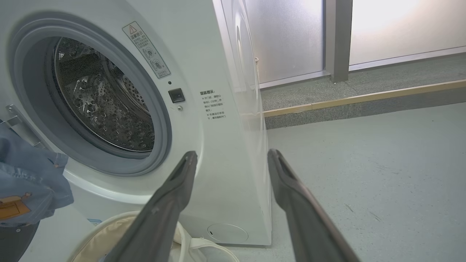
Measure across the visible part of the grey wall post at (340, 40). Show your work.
Actual size ≈ 13.5 cm
Edge pixels: (325, 40), (350, 41)
Apparent size = √((350 - 325)² + (41 - 40)²) = 25 px
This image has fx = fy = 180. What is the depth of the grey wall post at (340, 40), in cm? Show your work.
Depth = focal length · actual size / apparent size = 180 · 13.5 / 25 = 97.2 cm
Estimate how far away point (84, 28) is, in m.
0.253
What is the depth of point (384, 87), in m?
0.890
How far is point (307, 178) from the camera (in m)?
0.694
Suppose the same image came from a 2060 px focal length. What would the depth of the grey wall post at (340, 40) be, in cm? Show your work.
Depth = focal length · actual size / apparent size = 2060 · 13.5 / 25 = 1112.4 cm
